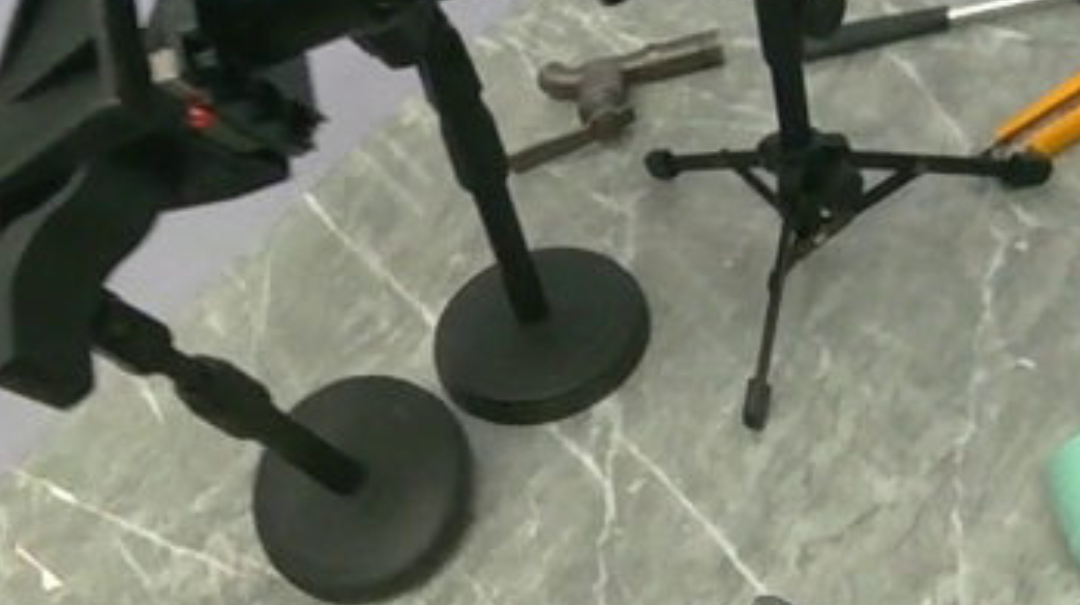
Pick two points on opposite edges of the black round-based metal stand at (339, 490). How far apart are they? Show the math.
Actual size ≈ 10.5 cm
Endpoints: (256, 490), (473, 490)
Size in the image = 473 − 256 = 217 px
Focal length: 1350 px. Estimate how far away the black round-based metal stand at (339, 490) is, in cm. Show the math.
Depth = focal length × actual size / size in the image = 1350 × 10.5 / 217 = 65.3 cm
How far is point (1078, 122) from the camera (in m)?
0.639
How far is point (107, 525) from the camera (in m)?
0.700
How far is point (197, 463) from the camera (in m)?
0.706
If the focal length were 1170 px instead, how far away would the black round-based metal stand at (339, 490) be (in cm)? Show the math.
Depth = focal length × actual size / size in the image = 1170 × 10.5 / 217 = 56.6 cm
